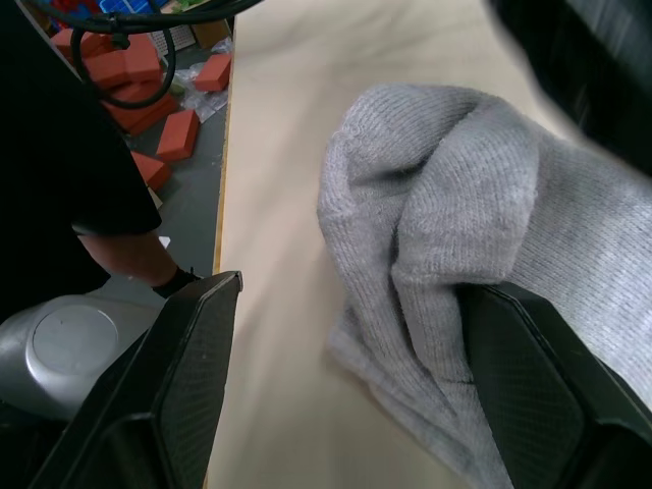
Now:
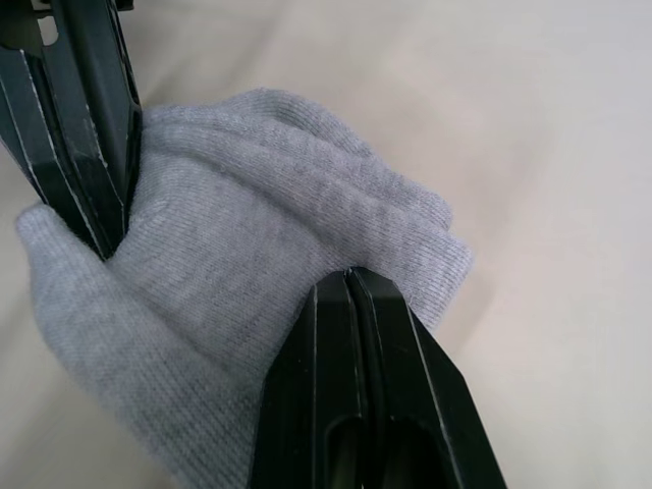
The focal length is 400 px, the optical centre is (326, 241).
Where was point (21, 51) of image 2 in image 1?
moved
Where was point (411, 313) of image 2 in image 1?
on the gripper
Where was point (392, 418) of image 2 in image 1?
on the gripper
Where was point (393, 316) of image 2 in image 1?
on the gripper
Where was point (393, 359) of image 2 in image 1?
on the gripper
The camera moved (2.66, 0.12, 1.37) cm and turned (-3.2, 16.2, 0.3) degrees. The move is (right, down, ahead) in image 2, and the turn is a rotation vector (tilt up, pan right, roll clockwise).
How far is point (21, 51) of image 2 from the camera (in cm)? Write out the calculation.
Same point in image 1: it moved, so can't triangulate
Estimated depth ≈ 8.8 cm
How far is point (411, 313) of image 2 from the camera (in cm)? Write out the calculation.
Same point in image 1: it moves with the camera, so can't triangulate
Estimated depth ≈ 7.2 cm
